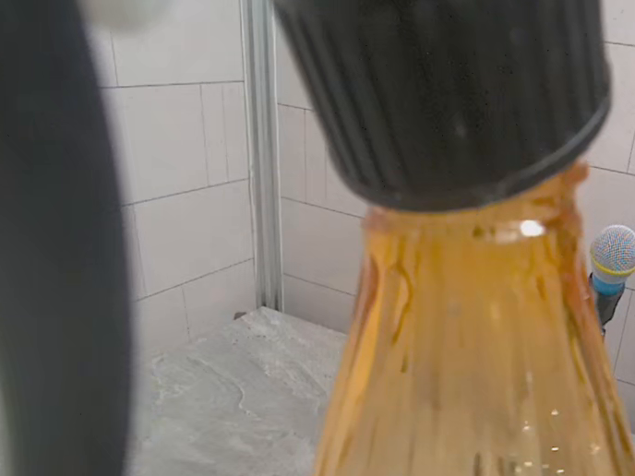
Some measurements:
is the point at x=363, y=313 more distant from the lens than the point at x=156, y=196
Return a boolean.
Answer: False
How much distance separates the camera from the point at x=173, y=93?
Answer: Approximately 34.3 inches.
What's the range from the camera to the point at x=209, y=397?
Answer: Approximately 31.1 inches.
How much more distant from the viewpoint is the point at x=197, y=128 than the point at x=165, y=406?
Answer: Approximately 5.1 inches.
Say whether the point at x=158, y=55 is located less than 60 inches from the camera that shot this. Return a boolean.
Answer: True
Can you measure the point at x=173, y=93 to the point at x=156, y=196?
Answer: Approximately 4.7 inches.
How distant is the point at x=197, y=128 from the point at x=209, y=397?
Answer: Approximately 13.1 inches.
